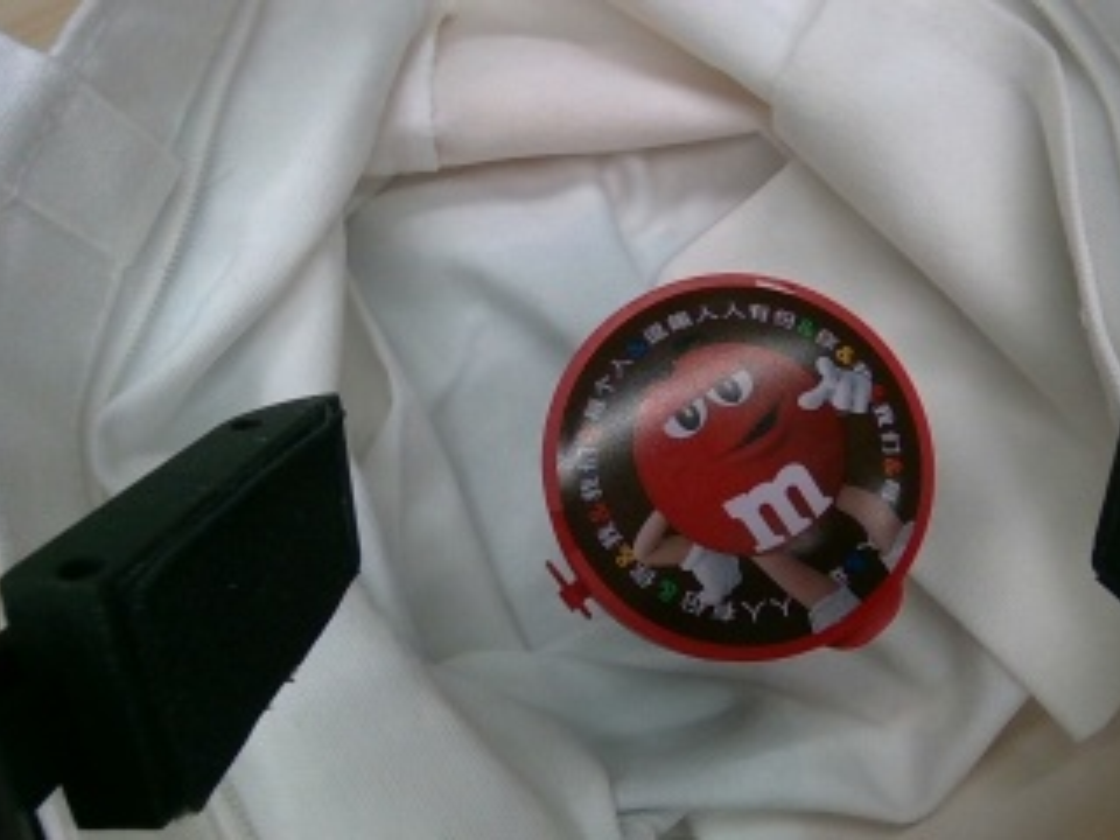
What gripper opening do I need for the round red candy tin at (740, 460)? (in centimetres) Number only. 6.3
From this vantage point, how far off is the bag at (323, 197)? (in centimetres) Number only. 16.8
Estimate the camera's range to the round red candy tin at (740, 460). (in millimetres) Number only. 121
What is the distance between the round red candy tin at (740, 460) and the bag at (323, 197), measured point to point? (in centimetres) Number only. 11.5
